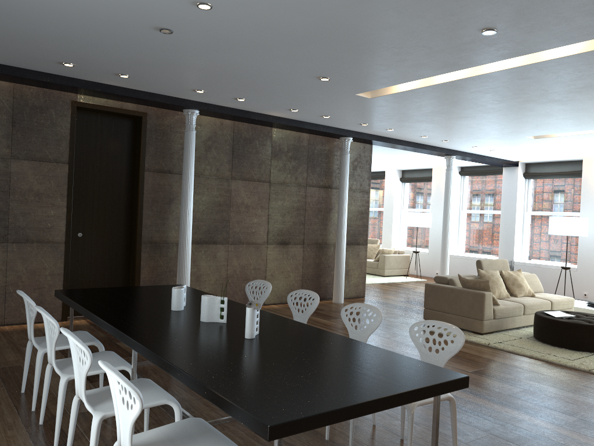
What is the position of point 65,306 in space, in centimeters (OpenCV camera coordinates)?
(-295, 107, 656)

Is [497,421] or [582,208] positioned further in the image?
[582,208]

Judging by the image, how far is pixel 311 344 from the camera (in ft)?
9.92

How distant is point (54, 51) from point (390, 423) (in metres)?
4.62

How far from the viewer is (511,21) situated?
3816 millimetres

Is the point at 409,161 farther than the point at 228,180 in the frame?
Yes

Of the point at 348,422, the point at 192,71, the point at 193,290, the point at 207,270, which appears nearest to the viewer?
the point at 348,422

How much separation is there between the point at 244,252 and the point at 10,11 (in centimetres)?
480

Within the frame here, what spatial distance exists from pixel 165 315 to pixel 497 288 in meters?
5.66

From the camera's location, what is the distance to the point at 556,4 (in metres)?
3.48

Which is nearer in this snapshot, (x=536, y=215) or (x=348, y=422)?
(x=348, y=422)

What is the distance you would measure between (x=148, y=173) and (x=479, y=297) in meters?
4.81

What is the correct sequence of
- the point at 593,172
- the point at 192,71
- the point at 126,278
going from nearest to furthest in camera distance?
the point at 192,71 < the point at 126,278 < the point at 593,172

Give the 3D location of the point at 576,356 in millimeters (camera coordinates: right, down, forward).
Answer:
(3225, 1541, 5928)

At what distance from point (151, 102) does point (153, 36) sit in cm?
239

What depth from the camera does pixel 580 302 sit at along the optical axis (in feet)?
30.3

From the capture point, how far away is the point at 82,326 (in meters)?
6.36

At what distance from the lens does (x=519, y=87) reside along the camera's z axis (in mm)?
5619

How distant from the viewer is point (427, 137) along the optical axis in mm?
9100

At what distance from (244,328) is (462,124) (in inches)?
226

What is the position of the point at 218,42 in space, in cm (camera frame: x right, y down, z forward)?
(-70, -161, 460)

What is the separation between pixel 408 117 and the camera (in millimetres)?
7462

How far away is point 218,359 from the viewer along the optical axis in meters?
2.62
